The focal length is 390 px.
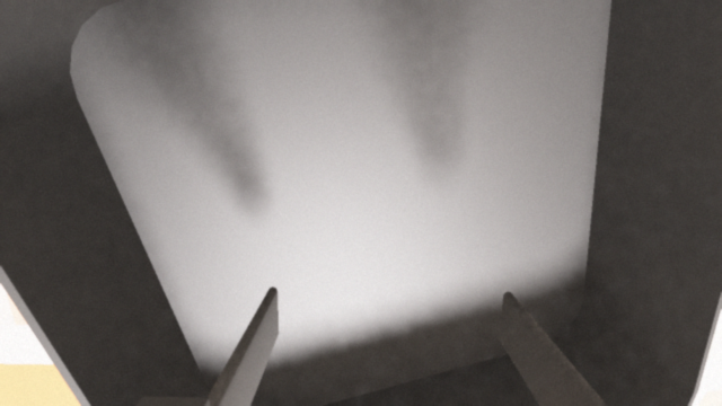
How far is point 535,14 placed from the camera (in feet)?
0.502

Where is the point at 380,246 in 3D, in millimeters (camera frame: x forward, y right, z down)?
(181, 9, 20)

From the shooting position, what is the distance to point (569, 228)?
197mm

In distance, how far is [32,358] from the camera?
17.3 cm

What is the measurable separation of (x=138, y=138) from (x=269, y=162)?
4.7cm

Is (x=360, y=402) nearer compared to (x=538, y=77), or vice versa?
(x=538, y=77)

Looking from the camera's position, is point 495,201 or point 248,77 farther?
point 495,201

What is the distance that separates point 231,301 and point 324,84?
4.10 inches

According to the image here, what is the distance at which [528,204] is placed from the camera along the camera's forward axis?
0.187m

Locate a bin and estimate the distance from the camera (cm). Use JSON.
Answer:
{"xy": [363, 193], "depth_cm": 16.9}

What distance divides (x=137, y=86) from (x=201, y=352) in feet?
0.397

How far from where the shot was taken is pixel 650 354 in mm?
178

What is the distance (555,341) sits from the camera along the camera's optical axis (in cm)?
22.4

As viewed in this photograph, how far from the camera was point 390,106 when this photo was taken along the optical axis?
0.513ft

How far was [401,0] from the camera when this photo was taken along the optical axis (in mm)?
142

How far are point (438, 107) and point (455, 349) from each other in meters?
0.132

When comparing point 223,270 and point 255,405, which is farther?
point 255,405

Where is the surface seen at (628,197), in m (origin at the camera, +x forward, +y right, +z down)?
(0.170, 0.116, -0.002)
